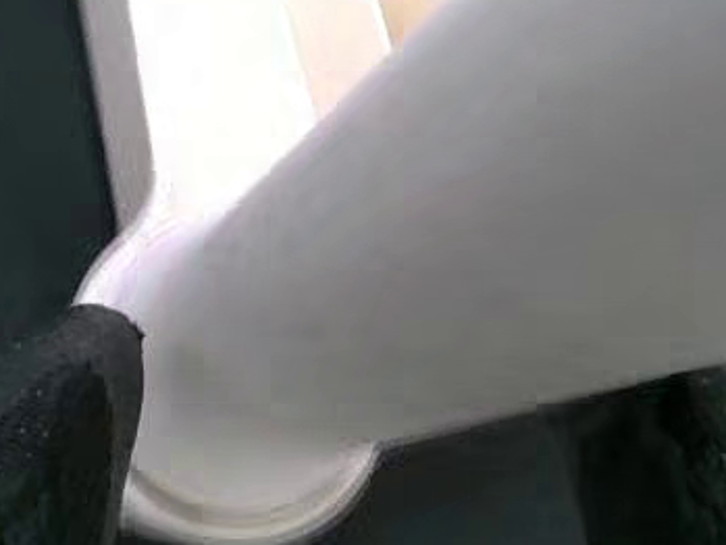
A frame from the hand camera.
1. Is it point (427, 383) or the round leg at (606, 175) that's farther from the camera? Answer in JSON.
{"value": "point (427, 383)"}
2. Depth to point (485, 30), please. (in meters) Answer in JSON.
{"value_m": 0.063}
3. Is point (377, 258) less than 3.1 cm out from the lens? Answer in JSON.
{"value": false}
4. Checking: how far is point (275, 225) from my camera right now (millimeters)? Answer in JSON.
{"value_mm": 86}
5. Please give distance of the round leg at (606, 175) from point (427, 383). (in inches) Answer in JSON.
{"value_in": 1.2}
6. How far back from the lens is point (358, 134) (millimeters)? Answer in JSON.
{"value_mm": 72}
